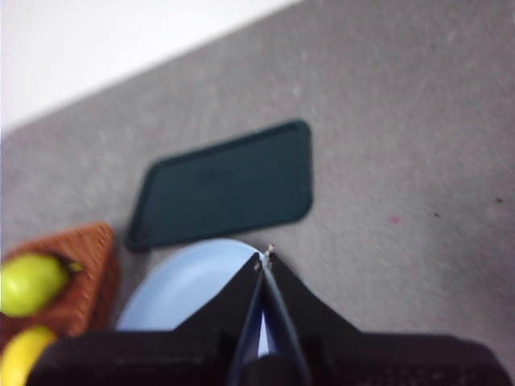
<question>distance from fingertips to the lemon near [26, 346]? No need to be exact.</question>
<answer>0.39 metres</answer>
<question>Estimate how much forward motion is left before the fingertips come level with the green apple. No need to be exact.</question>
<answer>0.27 metres</answer>
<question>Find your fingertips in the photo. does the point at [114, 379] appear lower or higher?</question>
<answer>lower</answer>
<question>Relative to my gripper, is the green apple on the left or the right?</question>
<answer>left</answer>
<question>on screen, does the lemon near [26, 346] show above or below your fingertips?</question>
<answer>below</answer>
